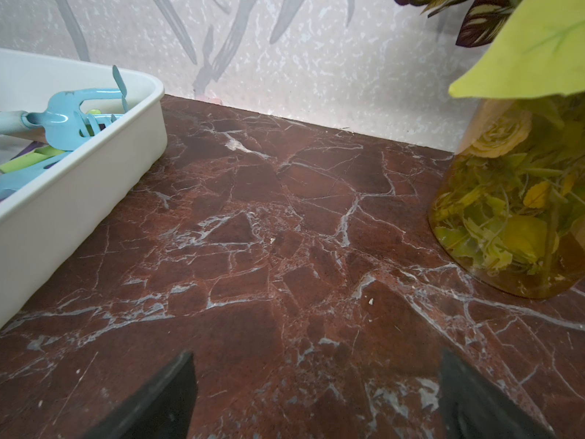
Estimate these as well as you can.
Prompt: Fingertips to the box located at (66, 213): how far? [millimeters]
Response: About 204 mm.

